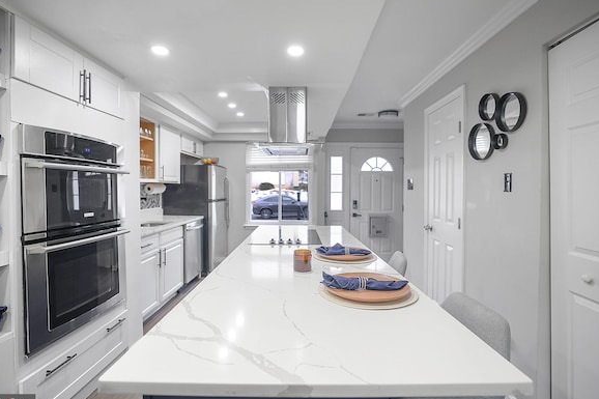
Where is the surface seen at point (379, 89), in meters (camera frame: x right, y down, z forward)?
(0.92, -1.26, 3.45)

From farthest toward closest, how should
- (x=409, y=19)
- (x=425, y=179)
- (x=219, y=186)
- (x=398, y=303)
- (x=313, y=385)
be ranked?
(x=219, y=186)
(x=425, y=179)
(x=409, y=19)
(x=398, y=303)
(x=313, y=385)

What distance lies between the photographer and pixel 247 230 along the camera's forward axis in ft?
17.6

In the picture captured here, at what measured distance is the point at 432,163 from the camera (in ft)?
9.97

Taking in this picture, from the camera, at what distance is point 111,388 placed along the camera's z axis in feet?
2.08

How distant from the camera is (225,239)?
196 inches

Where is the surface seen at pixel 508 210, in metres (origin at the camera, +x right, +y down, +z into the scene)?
(1.32, 0.07, 1.92)

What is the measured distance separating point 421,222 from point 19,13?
3507mm

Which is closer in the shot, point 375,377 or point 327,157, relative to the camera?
point 375,377

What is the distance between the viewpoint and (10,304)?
4.65ft

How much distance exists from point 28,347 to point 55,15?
5.42ft

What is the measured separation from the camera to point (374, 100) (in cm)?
389

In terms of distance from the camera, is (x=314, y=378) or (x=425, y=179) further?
(x=425, y=179)

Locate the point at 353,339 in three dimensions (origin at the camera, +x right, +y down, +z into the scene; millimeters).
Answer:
(149, 384, 830)

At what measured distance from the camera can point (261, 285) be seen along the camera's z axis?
1286mm

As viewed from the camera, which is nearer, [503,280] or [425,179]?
[503,280]

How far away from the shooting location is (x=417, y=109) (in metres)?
3.44

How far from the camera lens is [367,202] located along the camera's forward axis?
5253mm

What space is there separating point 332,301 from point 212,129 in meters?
4.26

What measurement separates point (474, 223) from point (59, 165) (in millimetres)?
2746

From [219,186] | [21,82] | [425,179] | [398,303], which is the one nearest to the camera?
[398,303]

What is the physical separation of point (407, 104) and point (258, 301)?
338cm

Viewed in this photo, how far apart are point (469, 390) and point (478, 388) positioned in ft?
0.06
